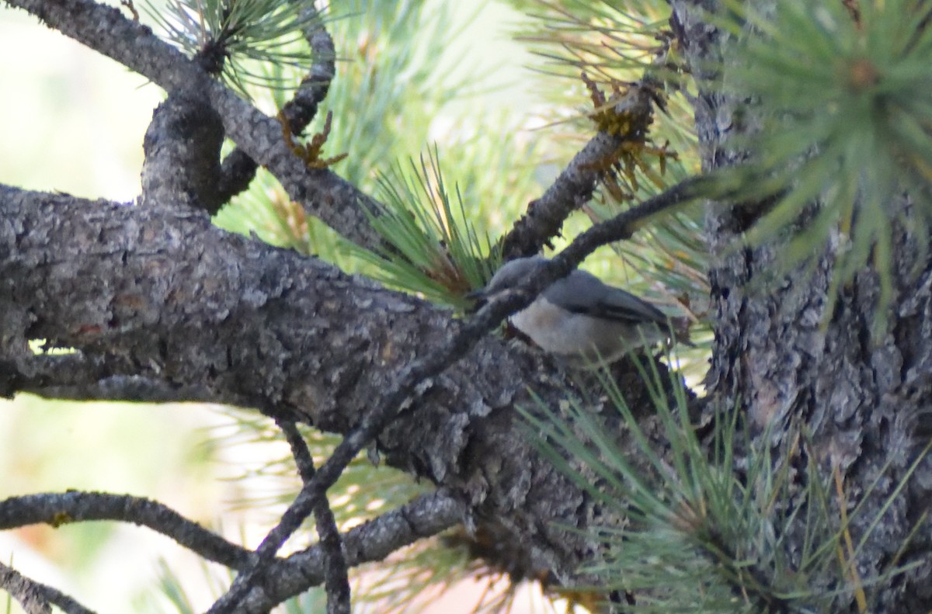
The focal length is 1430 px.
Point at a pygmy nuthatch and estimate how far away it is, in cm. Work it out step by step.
Pixel: (579, 314)
Edges: (485, 286), (670, 336)
Size in pixels = sqrt((670 - 485)^2 + (336 - 286)^2) = 192 px
Real size ≈ 9.0 cm
Distance = focal length * real size / size in pixels = 1430 * 9.0 / 192 = 67.0 cm
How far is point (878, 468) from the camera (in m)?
0.454
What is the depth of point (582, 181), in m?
0.588
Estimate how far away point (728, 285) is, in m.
0.495
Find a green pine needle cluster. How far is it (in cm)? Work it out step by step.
Pixel: (429, 237)
Edges: (393, 168), (464, 307)
Size in pixels = sqrt((464 - 393)^2 + (307 - 168)^2) = 156 px
Real size ≈ 6.2 cm
Distance = focal length * real size / size in pixels = 1430 * 6.2 / 156 = 56.8 cm
